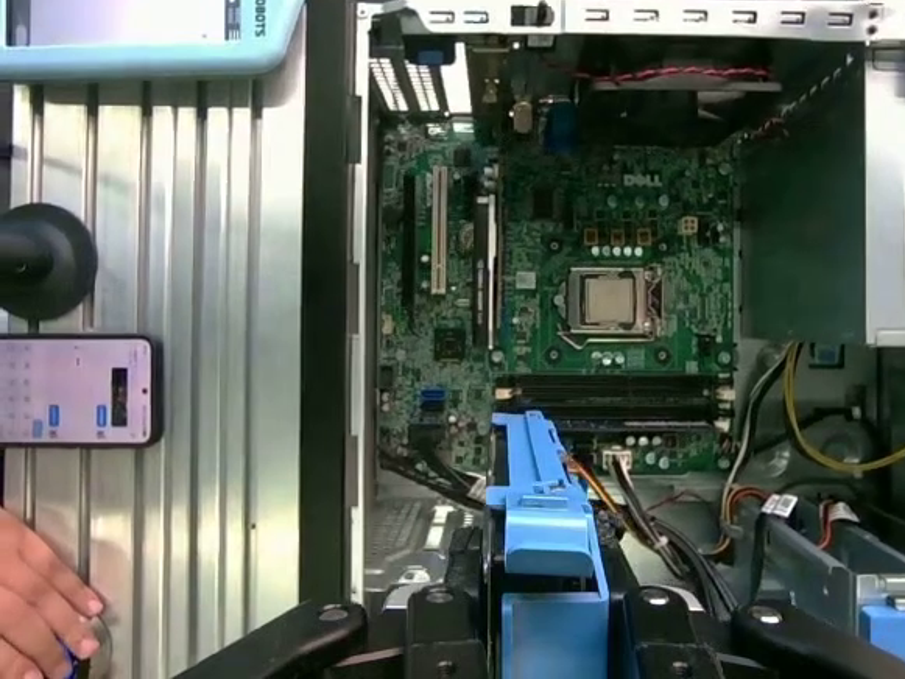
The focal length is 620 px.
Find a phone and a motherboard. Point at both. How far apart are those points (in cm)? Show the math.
Phone: at (73, 390), depth ≈ 42.6 cm
Motherboard: at (558, 282), depth ≈ 42.4 cm
Difference in the image plane ≈ 34.5 cm
Depth difference = 42.6 - 42.4 = 0.2 cm
Total distance = sqrt(difference in the image plane^2 + depth difference^2) = sqrt(34.5^2 + 0.2^2) = 34.5 cm
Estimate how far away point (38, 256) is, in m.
0.418
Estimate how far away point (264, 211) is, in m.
0.442
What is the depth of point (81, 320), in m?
0.439
